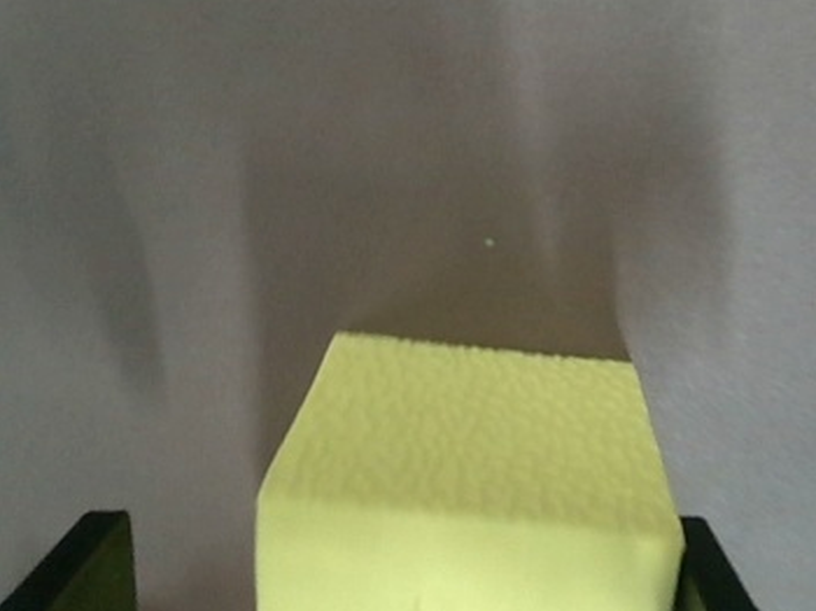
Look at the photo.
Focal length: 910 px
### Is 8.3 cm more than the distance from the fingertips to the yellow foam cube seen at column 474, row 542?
yes

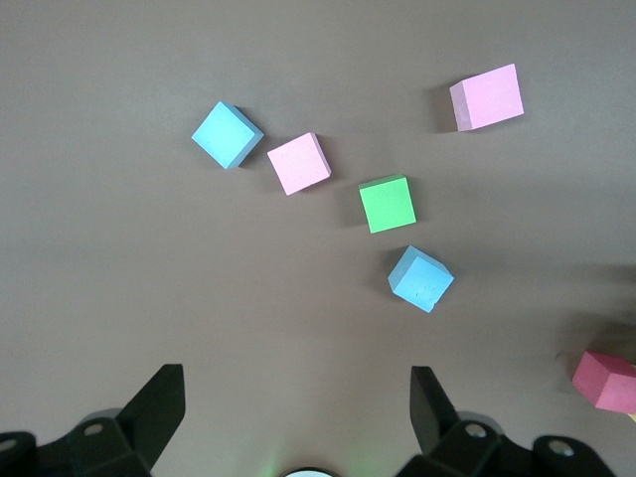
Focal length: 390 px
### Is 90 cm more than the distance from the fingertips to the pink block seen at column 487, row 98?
yes

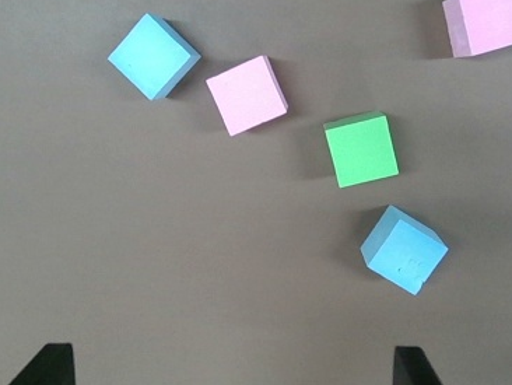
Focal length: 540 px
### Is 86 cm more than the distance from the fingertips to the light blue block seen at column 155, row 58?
yes

